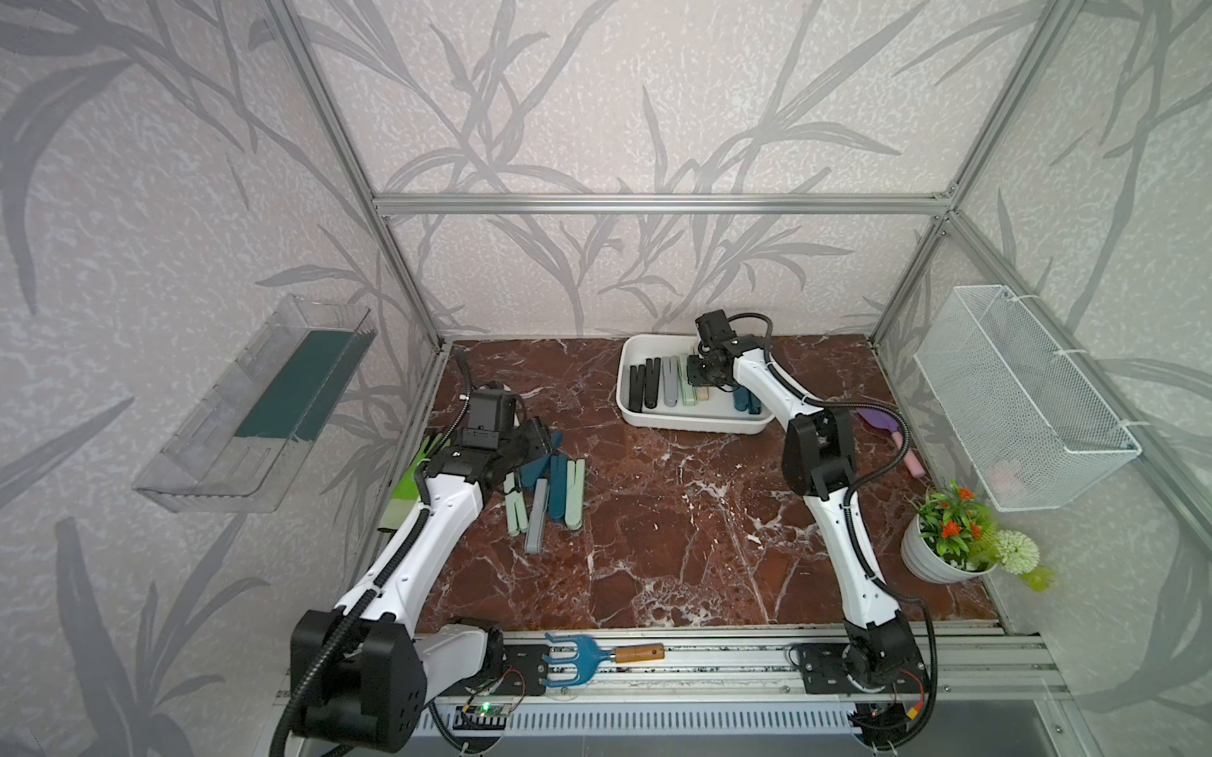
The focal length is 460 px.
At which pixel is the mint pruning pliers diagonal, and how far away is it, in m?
(685, 393), 1.076 m
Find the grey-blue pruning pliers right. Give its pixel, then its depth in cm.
(670, 367), 113.7 cm
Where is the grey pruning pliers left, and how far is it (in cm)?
(534, 538), 86.5 cm
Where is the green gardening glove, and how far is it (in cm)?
(404, 502), 92.8 cm
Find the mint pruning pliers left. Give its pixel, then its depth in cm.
(517, 523), 88.9 cm
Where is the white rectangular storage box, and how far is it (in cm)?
(654, 390), 109.3 cm
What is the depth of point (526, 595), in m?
0.827
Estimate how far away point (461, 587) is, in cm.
83.7
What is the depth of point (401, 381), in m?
1.117
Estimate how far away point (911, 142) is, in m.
0.892
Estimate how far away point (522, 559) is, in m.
0.867
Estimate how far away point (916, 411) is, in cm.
112.2
